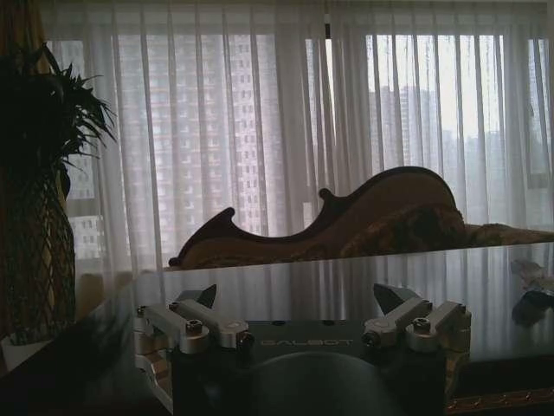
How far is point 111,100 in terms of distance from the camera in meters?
2.343

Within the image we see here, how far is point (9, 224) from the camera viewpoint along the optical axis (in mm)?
1579

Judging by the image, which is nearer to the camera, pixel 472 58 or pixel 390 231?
pixel 390 231

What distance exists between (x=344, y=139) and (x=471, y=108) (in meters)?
1.071

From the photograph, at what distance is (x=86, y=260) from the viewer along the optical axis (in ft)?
7.804

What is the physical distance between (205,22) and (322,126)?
3.631 ft

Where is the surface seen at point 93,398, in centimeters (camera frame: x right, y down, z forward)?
(-13.4, 13.5, 24.5)

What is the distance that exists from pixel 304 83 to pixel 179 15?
3.259ft

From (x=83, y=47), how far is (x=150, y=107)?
1.957 ft

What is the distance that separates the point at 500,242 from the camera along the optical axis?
1488mm

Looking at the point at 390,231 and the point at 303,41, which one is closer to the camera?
the point at 390,231

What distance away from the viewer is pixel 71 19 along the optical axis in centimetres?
229.4

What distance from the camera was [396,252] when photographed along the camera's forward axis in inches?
66.86

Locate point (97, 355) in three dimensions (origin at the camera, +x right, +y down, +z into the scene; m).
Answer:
(-0.167, 0.133, 0.313)

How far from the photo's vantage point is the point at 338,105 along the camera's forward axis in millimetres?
2555

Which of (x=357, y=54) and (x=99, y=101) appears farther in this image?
(x=357, y=54)

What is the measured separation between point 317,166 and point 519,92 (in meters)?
1.775

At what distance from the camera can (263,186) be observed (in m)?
2.481

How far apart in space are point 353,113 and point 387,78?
0.385m

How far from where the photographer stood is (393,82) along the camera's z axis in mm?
2603

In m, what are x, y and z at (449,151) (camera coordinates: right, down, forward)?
(1.347, -0.478, 2.660)
